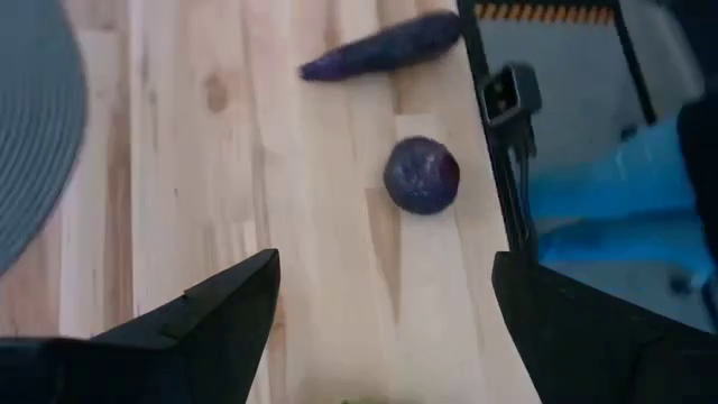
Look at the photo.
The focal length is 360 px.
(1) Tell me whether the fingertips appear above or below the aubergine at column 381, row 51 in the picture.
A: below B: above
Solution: A
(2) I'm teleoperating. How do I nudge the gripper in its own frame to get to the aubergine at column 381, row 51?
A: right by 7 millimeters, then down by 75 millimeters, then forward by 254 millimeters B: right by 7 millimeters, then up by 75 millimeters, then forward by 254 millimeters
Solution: B
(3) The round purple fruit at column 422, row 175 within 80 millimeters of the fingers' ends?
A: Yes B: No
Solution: B
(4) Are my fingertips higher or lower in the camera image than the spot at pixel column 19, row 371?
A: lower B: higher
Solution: B
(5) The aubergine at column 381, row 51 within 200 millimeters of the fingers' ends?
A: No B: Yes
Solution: A
